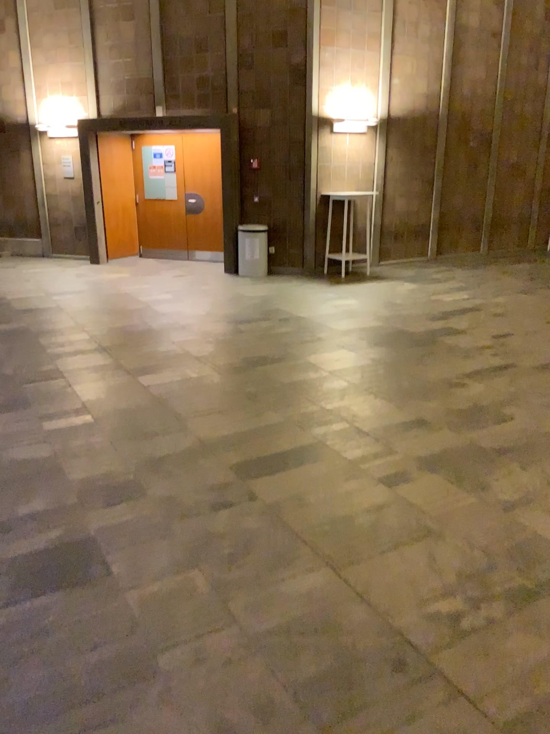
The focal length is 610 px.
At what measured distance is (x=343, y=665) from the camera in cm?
192

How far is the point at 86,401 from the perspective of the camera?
4039mm

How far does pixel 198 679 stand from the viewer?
1859 millimetres

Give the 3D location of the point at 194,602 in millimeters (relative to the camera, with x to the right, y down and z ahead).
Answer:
(-285, 876, 2193)

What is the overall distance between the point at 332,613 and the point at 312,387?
2286 mm

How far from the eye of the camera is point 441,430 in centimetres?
362

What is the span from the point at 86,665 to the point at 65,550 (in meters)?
0.65

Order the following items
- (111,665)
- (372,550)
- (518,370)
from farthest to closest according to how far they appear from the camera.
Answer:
(518,370) > (372,550) > (111,665)

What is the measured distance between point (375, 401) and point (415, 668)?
2.27 m

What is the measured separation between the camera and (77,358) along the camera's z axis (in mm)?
4902

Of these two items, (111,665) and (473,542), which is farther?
(473,542)

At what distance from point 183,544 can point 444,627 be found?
3.49ft

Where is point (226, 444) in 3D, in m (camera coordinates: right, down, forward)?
(-0.27, 0.48, 3.44)

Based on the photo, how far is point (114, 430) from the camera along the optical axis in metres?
3.61

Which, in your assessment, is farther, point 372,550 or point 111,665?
point 372,550

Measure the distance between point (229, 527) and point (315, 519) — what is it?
38 centimetres

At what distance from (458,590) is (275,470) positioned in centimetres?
116

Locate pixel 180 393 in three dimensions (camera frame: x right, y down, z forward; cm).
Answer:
(-64, 23, 419)

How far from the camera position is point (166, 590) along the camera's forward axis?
225 centimetres

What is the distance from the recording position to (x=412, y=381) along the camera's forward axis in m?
4.41

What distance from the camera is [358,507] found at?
2.80 m

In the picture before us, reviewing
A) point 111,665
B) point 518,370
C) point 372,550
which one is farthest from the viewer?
point 518,370
